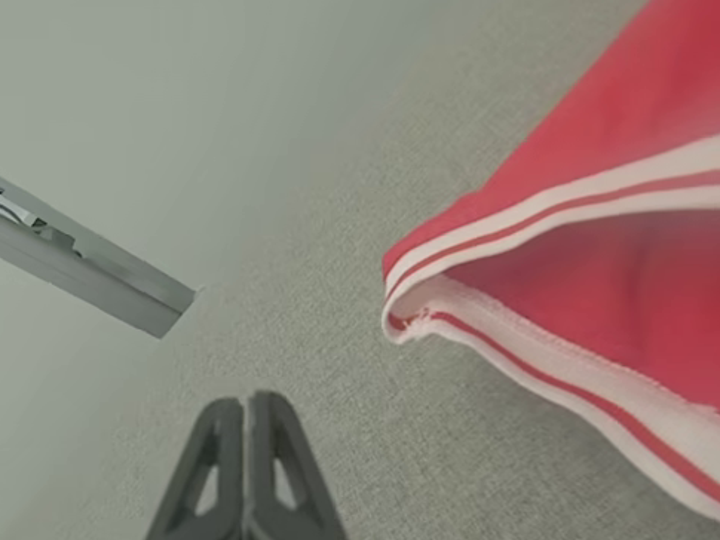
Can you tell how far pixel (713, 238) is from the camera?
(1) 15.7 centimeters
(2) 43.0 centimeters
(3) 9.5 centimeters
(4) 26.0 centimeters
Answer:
1
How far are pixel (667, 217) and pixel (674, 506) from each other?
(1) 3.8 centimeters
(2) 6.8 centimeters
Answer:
2
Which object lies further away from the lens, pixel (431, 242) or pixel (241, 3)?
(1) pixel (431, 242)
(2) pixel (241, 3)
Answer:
2
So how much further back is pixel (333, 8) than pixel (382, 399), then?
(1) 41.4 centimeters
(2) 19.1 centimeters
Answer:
1
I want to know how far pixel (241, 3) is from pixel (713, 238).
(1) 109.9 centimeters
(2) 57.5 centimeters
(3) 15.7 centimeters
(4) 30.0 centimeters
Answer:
2
